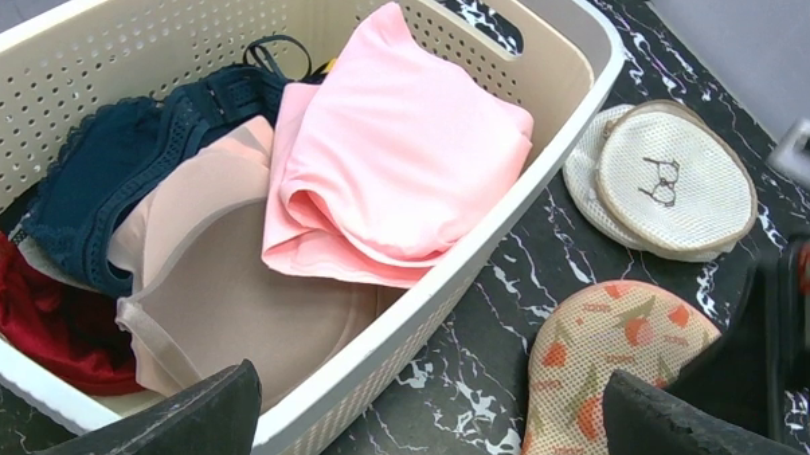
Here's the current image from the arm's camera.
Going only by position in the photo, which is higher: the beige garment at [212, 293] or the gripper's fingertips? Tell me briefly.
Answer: The beige garment at [212, 293] is higher in the photo.
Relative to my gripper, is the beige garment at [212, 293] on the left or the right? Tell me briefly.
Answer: left
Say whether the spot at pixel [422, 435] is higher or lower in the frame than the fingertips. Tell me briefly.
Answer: The spot at pixel [422, 435] is lower in the frame.
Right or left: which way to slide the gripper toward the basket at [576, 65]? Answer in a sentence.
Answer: It's right for the basket at [576, 65].
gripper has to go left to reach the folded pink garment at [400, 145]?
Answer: yes
